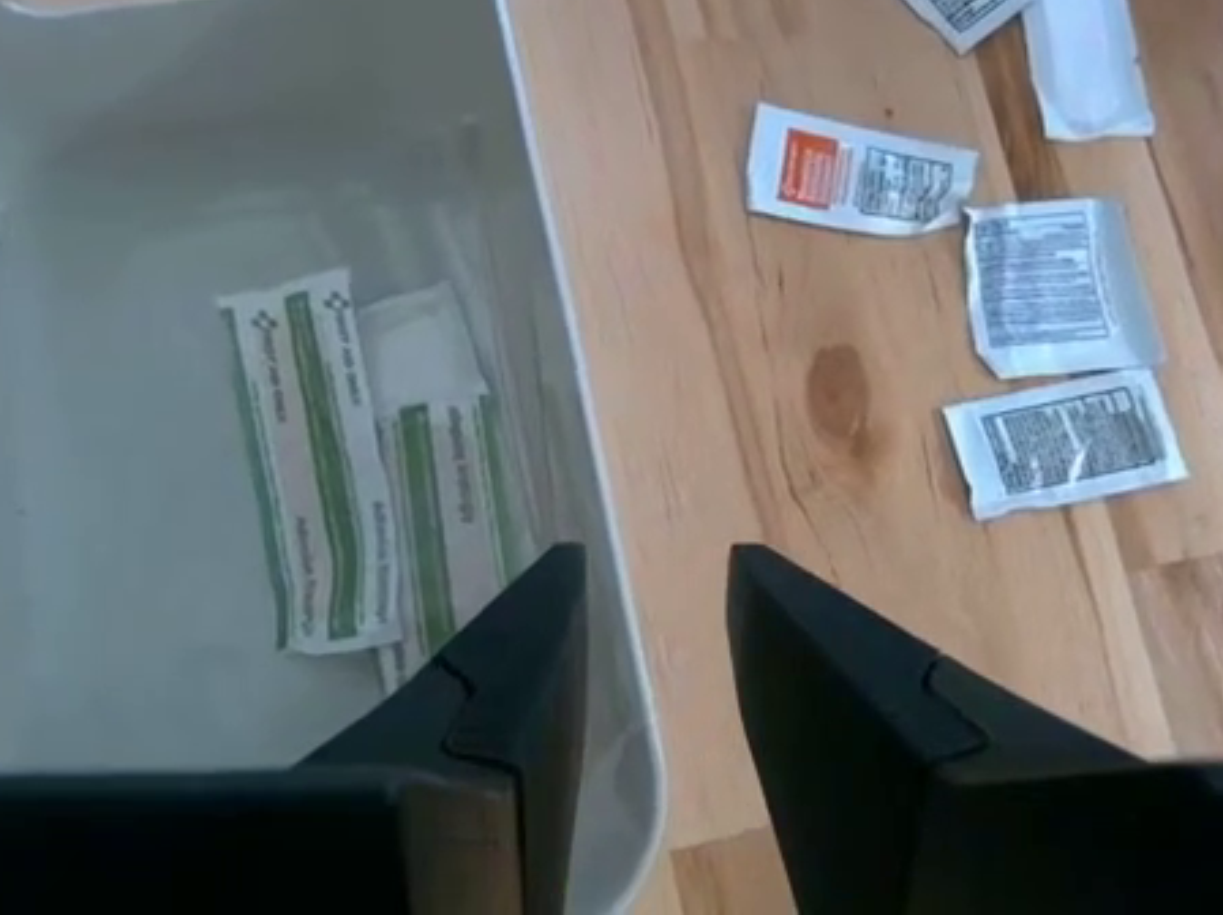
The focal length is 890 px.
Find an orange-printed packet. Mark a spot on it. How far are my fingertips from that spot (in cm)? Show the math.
Where the fingertips would meet: at (670, 574), depth ≈ 10.9 cm
Orange-printed packet: at (845, 178), depth ≈ 24.5 cm
Forward = object depth - fingertip depth = 24.5 - 10.9 = 13.6 cm
Right of the fingertips ≈ 6.2 cm
Down from the fingertips ≈ -8.7 cm
Straight-line distance = sqrt(forward^2 + right^2 + down^2) = sqrt(13.6^2 + 6.2^2 + (-8.7)^2) = 17.3 cm
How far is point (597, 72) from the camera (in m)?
0.248
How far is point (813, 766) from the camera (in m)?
0.077
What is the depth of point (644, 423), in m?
0.230
